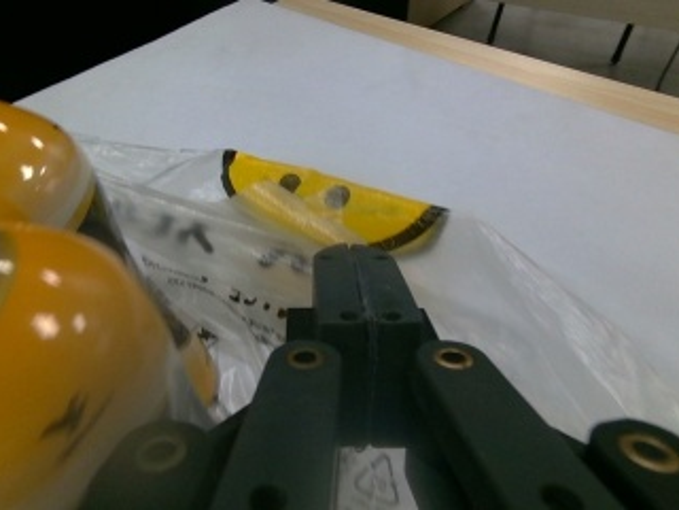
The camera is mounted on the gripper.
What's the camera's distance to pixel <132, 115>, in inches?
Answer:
14.9
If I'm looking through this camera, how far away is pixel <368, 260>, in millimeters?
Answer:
112
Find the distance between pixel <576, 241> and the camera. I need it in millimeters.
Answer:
232
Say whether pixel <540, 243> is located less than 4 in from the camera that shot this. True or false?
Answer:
False.
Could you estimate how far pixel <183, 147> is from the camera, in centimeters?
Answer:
33.5
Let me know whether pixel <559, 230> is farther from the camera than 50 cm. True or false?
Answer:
False.
